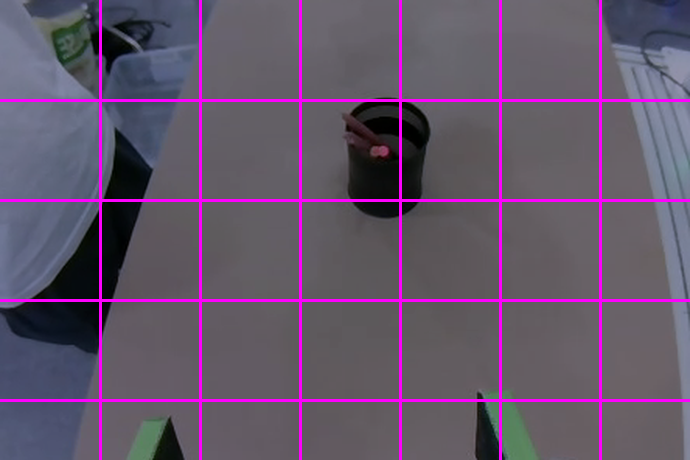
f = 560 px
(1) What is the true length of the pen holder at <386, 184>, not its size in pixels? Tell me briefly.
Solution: The length of the pen holder at <386, 184> is about 0.125 meters.
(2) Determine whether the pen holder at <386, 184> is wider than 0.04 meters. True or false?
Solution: true
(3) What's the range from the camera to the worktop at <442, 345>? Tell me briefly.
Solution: The worktop at <442, 345> has a depth from the camera of 0.530 meters.
